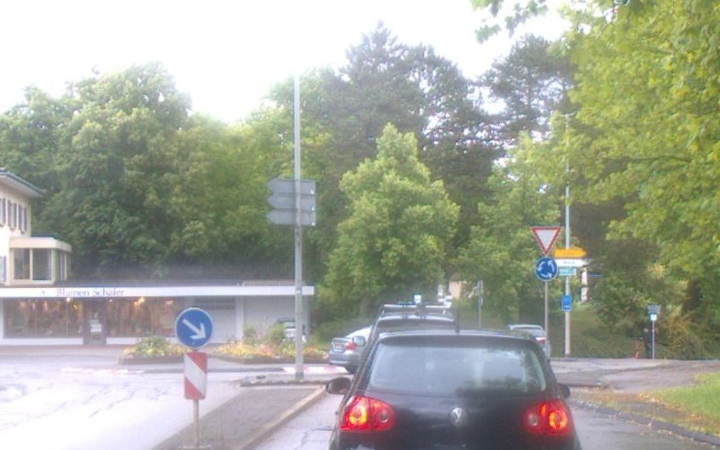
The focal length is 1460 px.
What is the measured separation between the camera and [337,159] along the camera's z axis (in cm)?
7969

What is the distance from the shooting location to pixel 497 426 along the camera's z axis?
9133 millimetres

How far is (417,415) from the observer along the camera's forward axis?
919cm

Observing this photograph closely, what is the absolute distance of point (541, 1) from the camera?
13.4 meters

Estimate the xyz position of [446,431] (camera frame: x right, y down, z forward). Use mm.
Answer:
(543, 1231, 9091)

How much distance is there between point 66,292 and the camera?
3128 inches

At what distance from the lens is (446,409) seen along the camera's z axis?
9157mm

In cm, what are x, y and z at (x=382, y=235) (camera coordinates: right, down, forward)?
(111, 51, 7270)

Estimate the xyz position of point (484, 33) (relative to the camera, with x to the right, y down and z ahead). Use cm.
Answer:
(108, -157, 1273)

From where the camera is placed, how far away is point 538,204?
3015 inches

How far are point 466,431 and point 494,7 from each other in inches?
182

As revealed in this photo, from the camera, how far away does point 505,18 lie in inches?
504

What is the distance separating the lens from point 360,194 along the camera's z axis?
73.7 m
